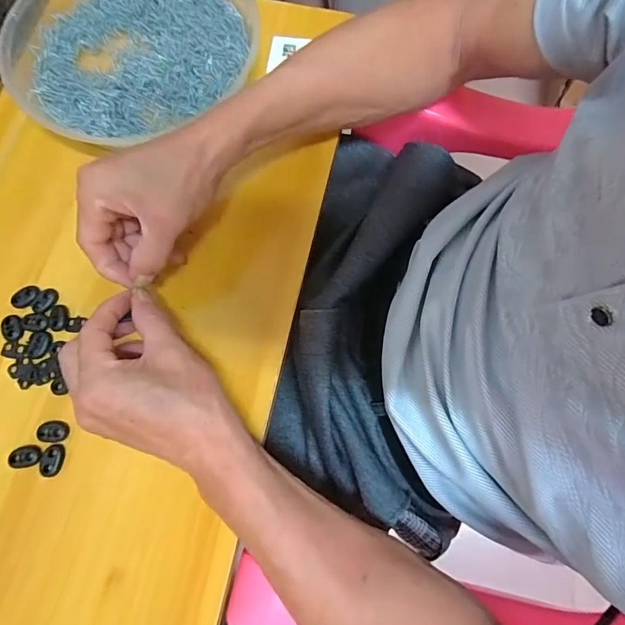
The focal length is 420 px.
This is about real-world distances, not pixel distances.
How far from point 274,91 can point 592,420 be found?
0.951ft

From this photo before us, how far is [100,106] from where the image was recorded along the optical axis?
38.4 cm

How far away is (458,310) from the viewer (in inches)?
11.41

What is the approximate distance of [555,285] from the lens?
0.225m

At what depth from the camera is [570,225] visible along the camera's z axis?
22.2cm

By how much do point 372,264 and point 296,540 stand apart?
0.659ft

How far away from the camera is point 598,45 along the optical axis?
23.1 cm

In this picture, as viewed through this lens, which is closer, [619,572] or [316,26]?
[619,572]

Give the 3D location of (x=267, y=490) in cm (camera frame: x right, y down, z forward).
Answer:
(-2.6, 10.8, 26.9)

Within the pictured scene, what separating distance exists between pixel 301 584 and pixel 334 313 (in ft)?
0.570

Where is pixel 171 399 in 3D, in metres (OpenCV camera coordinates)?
(-0.086, 0.052, 0.272)

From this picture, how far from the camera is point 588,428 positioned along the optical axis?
188mm

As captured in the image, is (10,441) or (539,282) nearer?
(539,282)

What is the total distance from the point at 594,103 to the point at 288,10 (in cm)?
34.2

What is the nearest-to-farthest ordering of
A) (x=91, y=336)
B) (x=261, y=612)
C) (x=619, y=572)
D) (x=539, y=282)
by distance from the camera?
1. (x=619, y=572)
2. (x=539, y=282)
3. (x=91, y=336)
4. (x=261, y=612)

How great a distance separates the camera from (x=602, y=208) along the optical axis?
0.203 metres

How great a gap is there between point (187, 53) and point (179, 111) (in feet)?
0.178

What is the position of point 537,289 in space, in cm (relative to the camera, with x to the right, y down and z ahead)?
(13.1, -1.3, 23.6)

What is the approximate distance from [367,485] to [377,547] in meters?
0.056

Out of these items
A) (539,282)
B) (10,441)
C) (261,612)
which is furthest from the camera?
(10,441)

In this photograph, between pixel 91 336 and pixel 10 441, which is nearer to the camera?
pixel 91 336

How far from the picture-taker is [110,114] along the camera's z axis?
0.383 m

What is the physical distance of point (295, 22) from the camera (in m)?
0.446
